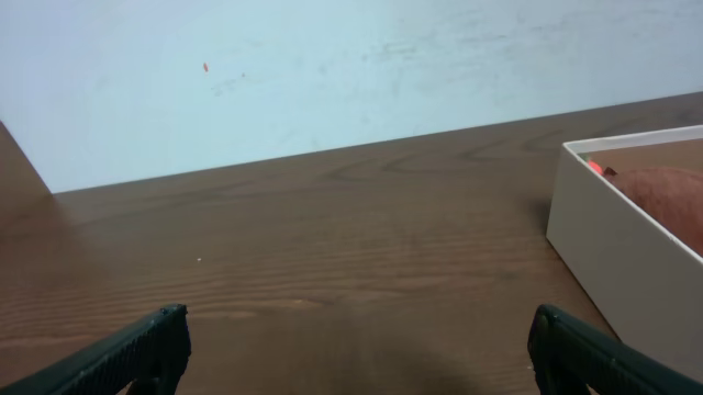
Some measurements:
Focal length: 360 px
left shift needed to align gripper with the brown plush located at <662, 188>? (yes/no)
no
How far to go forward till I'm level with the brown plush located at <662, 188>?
I'd say 156 millimeters.
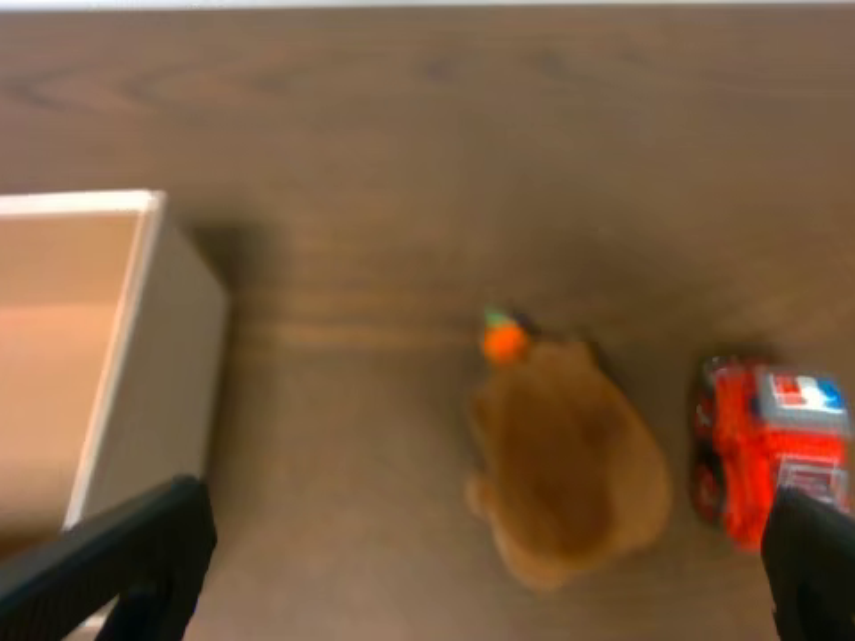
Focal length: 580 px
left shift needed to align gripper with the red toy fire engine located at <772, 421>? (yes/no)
no
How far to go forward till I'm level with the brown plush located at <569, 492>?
I'd say 138 millimeters.
